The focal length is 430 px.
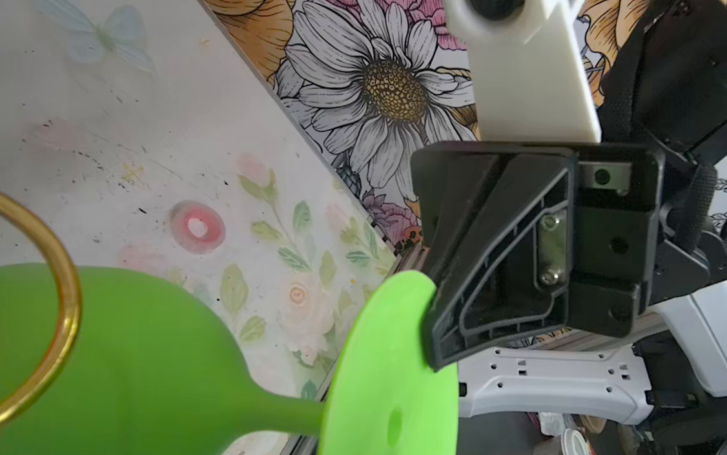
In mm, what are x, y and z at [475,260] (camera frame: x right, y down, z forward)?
(35, 10, 130)

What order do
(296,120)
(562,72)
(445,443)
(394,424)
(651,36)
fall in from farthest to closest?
(296,120)
(651,36)
(562,72)
(445,443)
(394,424)

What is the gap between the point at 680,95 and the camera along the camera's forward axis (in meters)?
0.186

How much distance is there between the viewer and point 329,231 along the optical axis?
24.74 inches

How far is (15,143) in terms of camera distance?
416 millimetres

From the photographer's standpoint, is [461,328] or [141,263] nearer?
[461,328]

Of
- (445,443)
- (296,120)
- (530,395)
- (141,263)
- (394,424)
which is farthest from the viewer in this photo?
(296,120)

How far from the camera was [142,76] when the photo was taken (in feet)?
1.749

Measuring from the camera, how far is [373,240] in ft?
2.254

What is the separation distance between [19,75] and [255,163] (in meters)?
0.227

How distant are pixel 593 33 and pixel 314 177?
16.39 inches

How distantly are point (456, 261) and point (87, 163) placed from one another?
0.426 metres

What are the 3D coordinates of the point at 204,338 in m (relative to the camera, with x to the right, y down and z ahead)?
(-0.048, 0.033, 0.145)

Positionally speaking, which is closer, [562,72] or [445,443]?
[445,443]

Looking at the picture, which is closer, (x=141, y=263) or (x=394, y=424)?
(x=394, y=424)

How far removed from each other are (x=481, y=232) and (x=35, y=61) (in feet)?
1.598

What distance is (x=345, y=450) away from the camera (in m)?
0.086

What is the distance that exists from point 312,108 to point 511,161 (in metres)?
0.621

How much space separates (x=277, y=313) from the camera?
0.513 meters

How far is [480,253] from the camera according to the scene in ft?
0.430

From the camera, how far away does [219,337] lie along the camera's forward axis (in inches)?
5.88

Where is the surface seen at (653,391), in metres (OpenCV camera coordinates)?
(0.278, 0.147, 0.375)

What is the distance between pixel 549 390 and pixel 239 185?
41.1cm
